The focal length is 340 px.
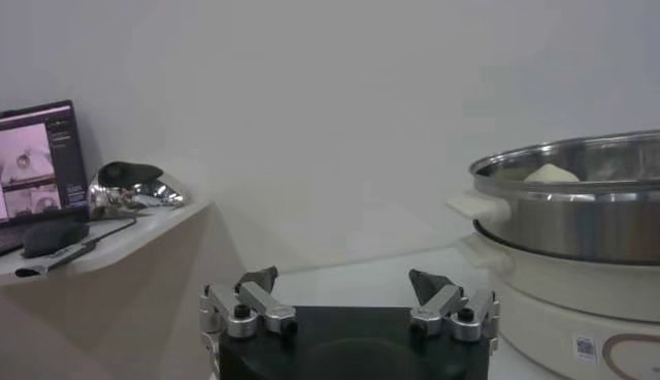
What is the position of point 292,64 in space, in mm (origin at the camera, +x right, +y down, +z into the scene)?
(-80, -259, 692)

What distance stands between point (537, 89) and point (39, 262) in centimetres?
86.5

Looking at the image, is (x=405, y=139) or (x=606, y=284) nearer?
(x=606, y=284)

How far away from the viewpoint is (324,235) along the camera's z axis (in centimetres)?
75.9

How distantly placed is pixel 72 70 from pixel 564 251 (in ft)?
3.065

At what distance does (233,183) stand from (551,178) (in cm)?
59.1

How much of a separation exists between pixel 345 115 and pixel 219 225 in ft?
1.230

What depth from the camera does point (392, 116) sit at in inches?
27.56

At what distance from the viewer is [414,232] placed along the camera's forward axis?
2.443ft

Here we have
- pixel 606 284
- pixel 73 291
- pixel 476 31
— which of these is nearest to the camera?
pixel 606 284

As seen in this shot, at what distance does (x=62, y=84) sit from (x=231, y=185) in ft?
1.403

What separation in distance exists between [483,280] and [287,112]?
1.620ft

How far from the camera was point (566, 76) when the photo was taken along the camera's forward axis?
663 millimetres

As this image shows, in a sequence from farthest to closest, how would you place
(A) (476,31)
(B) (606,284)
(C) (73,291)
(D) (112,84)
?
(C) (73,291) → (D) (112,84) → (A) (476,31) → (B) (606,284)

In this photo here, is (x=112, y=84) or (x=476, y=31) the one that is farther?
(x=112, y=84)

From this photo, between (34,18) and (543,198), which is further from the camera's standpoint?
(34,18)

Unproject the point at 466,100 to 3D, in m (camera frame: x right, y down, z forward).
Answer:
(0.274, -0.184, 0.685)

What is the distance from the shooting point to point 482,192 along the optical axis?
1.306 feet

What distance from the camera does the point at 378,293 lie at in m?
0.611

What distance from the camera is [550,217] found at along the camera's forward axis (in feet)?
1.040

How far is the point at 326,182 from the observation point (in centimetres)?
73.4

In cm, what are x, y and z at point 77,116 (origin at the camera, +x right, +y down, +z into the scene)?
(-56.1, -16.6, 74.2)

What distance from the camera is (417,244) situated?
29.48 inches
